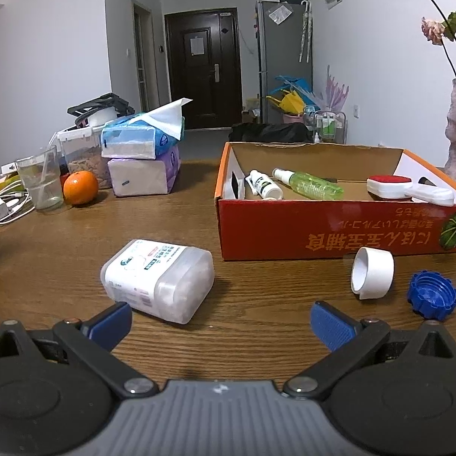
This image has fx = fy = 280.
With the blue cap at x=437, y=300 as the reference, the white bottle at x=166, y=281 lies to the left in the picture.
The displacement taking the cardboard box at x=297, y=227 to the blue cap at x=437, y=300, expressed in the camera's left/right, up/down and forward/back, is 5.2 in to the right, 2.7 in down and 2.3 in back.
